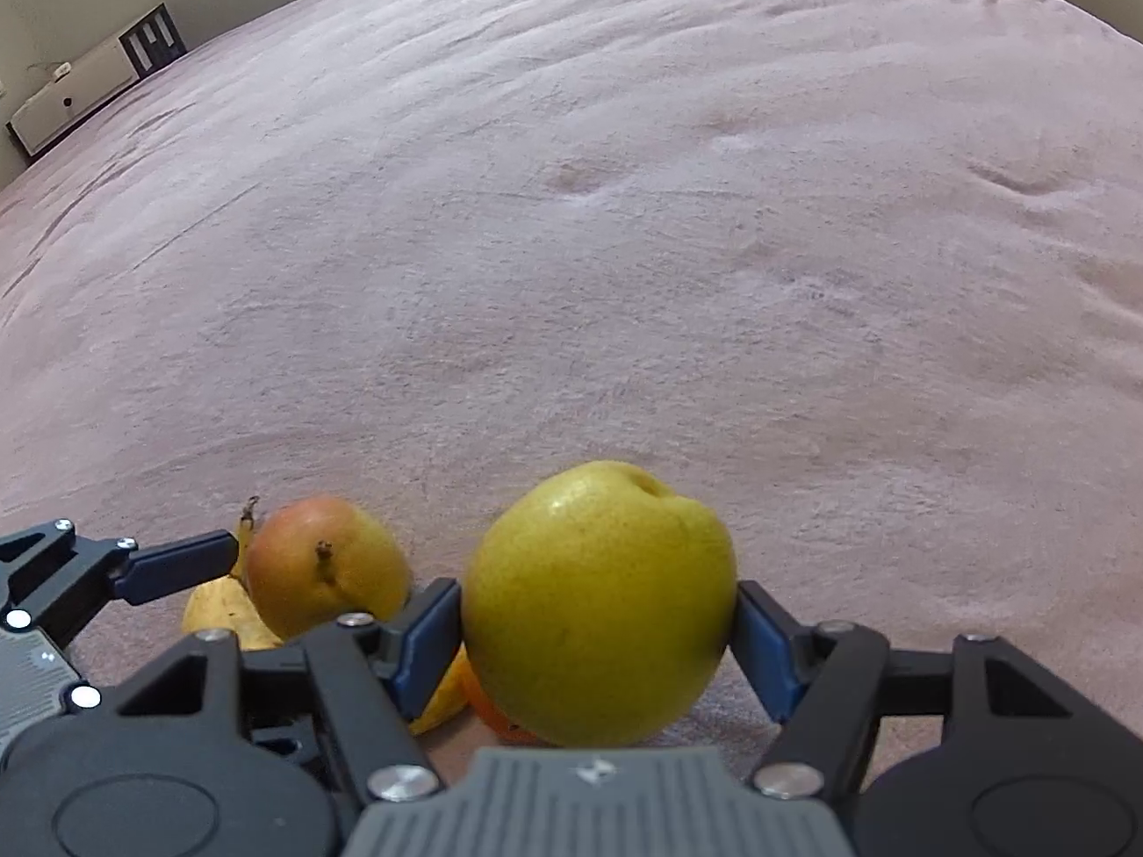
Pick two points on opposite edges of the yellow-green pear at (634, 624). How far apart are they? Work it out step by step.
Real size ≈ 5.4 cm
Edges: (465, 574), (726, 651)
Size in pixels = √((726 − 465)² + (651 − 574)²) = 272 px
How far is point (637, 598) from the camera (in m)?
0.11
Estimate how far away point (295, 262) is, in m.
0.40
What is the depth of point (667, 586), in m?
0.12
